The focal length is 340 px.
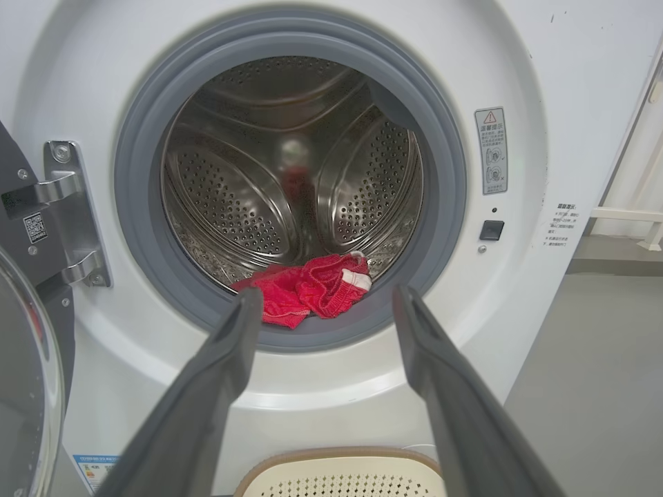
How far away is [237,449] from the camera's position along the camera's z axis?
442 millimetres

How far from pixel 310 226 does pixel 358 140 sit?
197 millimetres

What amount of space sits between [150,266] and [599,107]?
0.447 meters

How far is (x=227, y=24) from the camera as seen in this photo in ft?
0.855

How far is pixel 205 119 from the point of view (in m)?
0.617

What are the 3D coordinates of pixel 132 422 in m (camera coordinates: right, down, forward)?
(-0.249, 0.218, 0.398)

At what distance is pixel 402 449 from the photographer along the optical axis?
471 mm

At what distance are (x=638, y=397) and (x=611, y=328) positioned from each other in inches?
12.61

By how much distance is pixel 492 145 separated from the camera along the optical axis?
1.055 feet

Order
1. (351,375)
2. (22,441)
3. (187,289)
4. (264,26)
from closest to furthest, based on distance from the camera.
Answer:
(22,441) < (264,26) < (187,289) < (351,375)

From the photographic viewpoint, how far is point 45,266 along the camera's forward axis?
26.1 centimetres

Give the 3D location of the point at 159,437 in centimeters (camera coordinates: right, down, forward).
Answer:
(-3.2, 3.5, 5.9)

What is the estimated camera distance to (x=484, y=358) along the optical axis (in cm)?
41.6

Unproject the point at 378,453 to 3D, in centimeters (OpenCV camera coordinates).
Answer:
(6.7, 29.5, 46.2)

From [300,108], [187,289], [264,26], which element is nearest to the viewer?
[264,26]

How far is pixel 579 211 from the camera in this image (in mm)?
342

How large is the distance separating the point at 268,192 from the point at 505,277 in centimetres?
47.1

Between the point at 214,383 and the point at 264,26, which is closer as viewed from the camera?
the point at 214,383

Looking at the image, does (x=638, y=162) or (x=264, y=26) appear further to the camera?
(x=638, y=162)

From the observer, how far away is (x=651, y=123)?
128.1cm

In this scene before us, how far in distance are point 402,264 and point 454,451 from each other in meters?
0.358

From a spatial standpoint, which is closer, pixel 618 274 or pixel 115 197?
pixel 115 197

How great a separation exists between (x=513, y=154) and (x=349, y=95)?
1.143 ft
